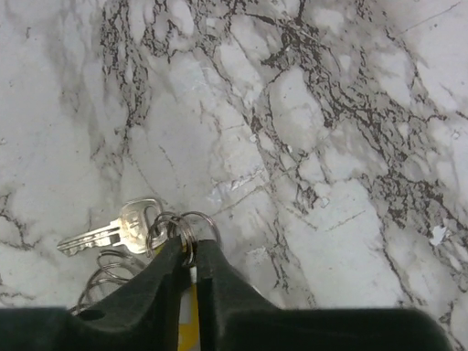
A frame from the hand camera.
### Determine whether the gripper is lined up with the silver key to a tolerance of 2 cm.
No

